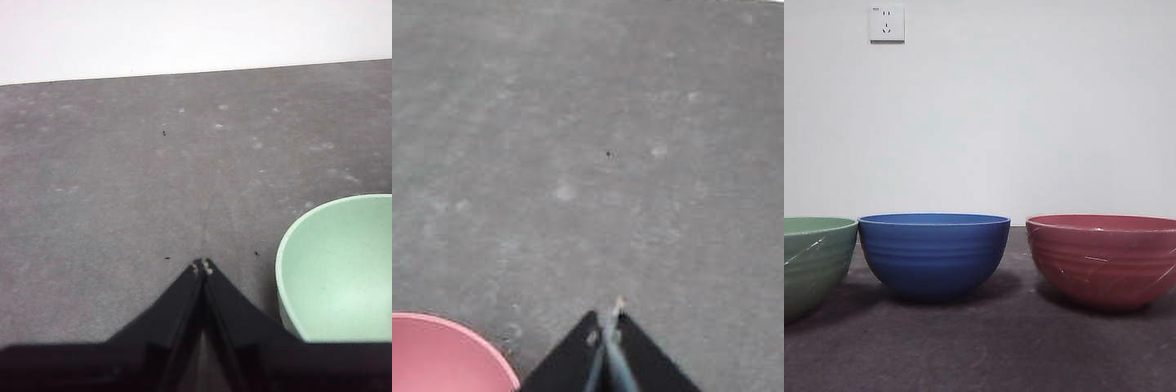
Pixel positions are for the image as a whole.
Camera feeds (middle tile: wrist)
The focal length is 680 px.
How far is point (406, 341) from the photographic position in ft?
1.151

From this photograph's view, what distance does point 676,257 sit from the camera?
0.468 m

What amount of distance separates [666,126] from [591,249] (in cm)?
15.3

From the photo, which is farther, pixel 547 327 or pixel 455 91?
pixel 455 91

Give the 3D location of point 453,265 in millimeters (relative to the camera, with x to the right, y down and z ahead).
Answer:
(-91, 47, 467)

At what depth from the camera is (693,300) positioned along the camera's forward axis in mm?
441

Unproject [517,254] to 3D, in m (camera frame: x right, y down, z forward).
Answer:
(-0.049, 0.040, 0.473)

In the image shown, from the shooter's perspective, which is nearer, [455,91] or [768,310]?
[768,310]

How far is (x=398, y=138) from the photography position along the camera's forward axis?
0.567 meters

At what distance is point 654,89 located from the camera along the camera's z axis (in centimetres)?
61.8

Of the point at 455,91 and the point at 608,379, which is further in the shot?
the point at 455,91

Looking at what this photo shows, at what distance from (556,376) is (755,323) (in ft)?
1.143

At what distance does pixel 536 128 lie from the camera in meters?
0.576

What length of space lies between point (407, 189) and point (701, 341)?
0.818ft

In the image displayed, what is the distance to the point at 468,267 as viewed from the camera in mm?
464

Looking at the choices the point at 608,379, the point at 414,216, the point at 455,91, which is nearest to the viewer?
the point at 608,379

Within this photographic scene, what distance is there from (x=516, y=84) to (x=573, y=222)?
0.186m

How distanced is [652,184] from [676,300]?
0.369 feet

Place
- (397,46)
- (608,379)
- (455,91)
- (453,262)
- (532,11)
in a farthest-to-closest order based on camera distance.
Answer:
(532,11) → (397,46) → (455,91) → (453,262) → (608,379)

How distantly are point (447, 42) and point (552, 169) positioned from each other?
220 millimetres

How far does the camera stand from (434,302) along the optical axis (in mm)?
444

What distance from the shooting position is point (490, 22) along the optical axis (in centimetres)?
70.7

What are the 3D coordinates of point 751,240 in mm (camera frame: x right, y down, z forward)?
(115, 32, 478)
